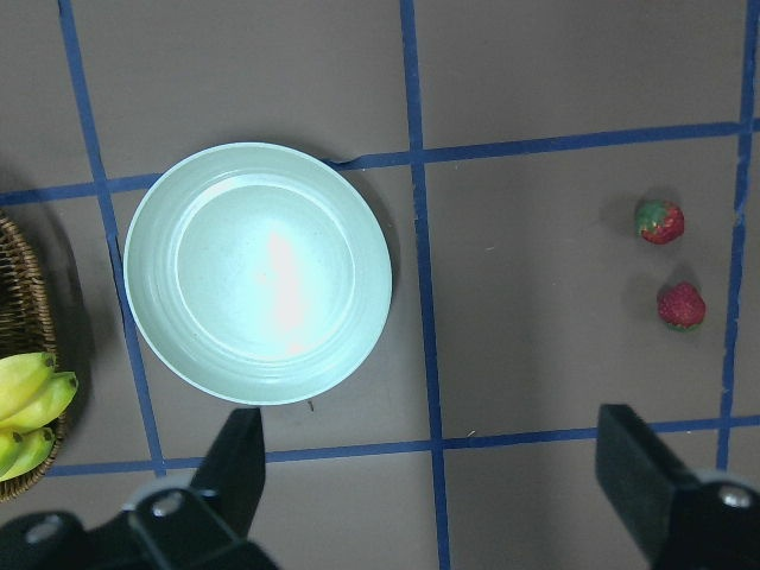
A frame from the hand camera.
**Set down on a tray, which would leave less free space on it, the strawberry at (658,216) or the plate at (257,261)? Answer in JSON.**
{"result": "the plate"}

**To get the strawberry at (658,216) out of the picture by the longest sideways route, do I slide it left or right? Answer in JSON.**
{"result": "left"}

